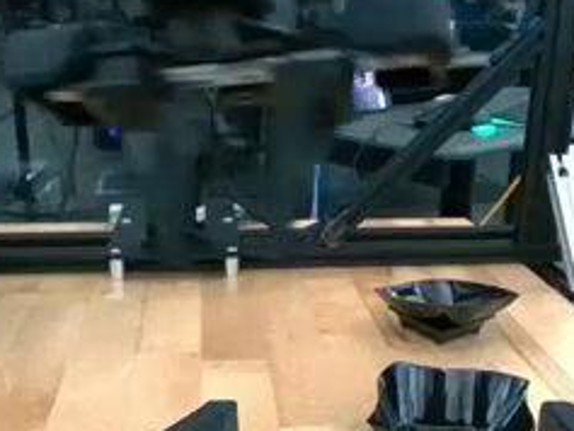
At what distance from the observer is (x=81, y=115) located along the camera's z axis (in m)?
0.378

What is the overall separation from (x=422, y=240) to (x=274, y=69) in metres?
0.505

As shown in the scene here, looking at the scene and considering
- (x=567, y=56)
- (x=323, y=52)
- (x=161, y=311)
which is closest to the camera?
(x=323, y=52)

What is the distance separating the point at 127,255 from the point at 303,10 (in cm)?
45.6

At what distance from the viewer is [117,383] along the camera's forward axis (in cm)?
53.6

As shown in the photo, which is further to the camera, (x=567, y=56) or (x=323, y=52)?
(x=567, y=56)

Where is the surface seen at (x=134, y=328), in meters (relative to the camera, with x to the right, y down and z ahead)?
(-0.122, 0.091, 0.629)

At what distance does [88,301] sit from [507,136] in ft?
1.487

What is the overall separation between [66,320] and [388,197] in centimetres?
34.2

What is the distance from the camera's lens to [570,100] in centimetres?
76.3

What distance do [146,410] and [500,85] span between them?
0.479 metres

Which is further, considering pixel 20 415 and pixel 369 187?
pixel 369 187

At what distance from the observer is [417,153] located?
791 millimetres

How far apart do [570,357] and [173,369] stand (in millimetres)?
300

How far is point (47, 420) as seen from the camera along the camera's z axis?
0.486 m

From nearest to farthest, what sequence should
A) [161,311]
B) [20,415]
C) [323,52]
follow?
1. [323,52]
2. [20,415]
3. [161,311]

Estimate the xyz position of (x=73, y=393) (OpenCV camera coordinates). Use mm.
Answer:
(-142, 119, 519)

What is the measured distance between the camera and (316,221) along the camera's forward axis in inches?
31.65

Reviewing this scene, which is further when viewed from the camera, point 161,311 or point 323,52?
point 161,311

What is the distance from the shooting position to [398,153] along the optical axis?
2.624 feet

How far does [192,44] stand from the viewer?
0.342m

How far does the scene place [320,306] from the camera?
68.4 cm

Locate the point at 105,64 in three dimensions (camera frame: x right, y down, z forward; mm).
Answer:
(-78, -64, 352)
